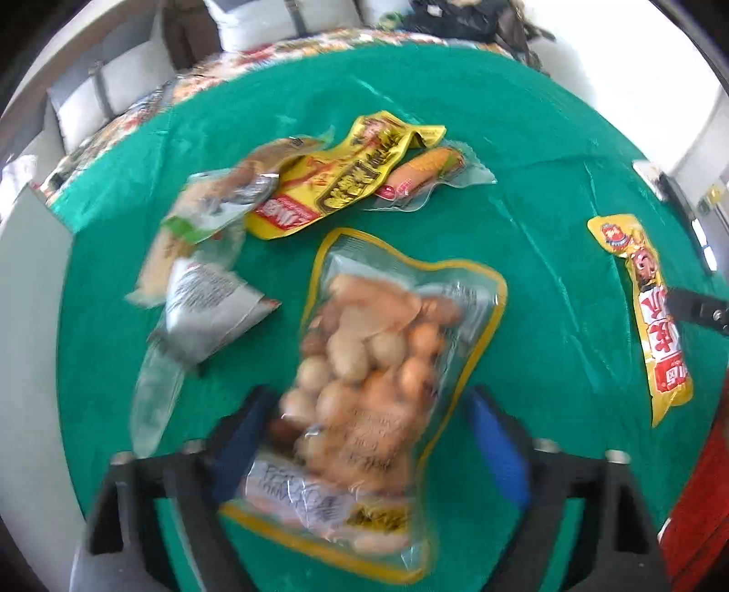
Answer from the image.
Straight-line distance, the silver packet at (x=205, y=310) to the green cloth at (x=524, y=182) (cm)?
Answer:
22.5 cm
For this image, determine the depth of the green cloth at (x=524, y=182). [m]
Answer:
0.173 m
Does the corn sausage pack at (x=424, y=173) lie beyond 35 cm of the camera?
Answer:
no
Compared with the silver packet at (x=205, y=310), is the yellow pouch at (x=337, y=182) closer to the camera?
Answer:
no
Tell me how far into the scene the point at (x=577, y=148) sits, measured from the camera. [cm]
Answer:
20.6 cm
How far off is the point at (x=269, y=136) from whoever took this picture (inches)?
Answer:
7.8 in
